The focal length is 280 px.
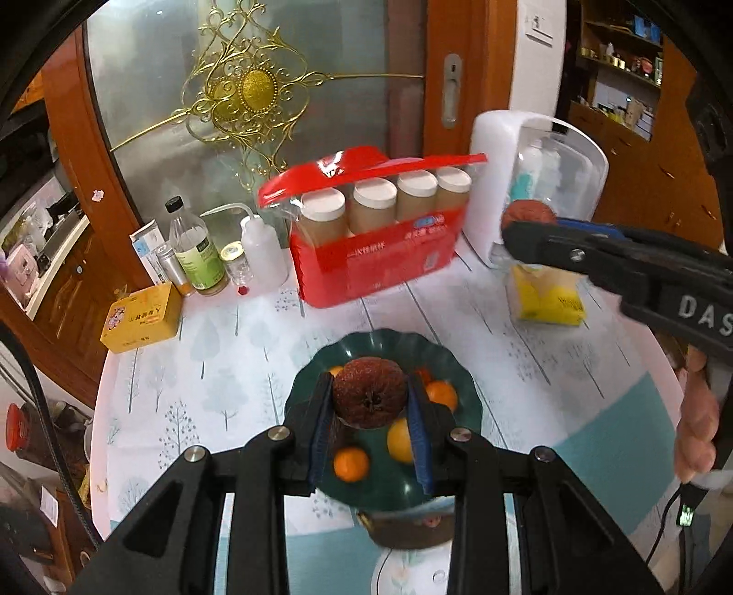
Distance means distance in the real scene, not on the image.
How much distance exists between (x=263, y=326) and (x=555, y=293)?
478 millimetres

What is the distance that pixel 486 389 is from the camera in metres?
0.355

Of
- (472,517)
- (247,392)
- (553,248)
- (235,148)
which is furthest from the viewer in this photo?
(235,148)

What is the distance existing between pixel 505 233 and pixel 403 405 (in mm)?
86

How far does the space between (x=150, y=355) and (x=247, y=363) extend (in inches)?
8.41

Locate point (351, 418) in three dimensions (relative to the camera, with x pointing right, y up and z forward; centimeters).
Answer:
(-0.5, -4.2, 10.4)

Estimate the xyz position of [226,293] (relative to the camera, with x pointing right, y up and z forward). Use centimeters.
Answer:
(-26.1, 3.1, 48.6)

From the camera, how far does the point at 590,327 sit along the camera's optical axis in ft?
1.333

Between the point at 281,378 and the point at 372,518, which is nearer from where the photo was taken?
the point at 372,518

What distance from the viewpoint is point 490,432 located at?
0.316 m

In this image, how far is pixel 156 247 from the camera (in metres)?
0.437

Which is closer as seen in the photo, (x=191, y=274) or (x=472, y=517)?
(x=472, y=517)

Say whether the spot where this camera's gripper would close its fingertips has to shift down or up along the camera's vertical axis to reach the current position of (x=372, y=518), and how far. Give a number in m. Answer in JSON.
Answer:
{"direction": "down", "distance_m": 0.200}

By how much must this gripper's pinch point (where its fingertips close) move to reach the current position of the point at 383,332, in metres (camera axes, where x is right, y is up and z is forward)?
(0.026, 0.003, 0.261)

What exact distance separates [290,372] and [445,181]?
0.350 metres

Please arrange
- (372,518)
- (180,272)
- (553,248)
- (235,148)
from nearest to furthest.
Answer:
(553,248) → (372,518) → (235,148) → (180,272)

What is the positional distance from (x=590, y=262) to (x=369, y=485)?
30.6cm

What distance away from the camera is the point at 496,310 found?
44.0 centimetres

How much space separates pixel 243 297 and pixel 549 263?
48.3 cm

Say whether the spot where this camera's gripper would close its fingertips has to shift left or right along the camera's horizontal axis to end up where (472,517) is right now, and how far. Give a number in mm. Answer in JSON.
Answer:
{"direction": "right", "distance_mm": 27}

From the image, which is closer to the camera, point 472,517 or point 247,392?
point 472,517

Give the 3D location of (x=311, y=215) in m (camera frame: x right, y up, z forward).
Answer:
(-0.061, 0.108, 0.305)

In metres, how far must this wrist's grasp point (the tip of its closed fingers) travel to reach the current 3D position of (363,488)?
0.221

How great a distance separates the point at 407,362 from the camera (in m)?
0.379

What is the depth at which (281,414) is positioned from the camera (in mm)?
343

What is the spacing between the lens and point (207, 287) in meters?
0.460

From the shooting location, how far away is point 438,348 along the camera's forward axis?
1.225 feet
